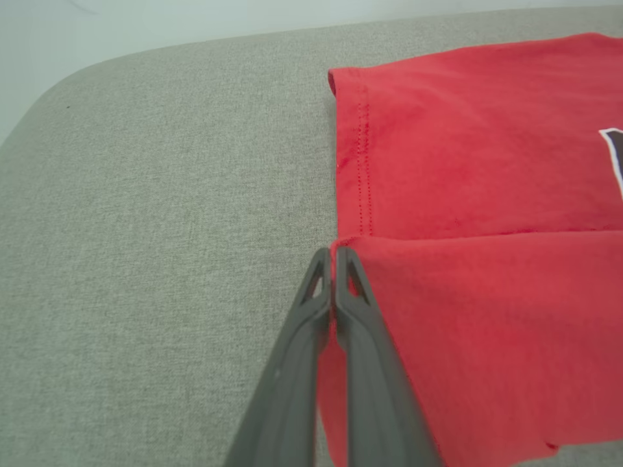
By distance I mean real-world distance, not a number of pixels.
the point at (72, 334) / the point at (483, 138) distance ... 23 cm
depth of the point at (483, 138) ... 17 cm
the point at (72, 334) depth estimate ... 16 cm
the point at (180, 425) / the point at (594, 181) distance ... 22 cm
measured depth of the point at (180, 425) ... 13 cm
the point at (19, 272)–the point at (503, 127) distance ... 29 cm
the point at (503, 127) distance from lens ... 17 cm
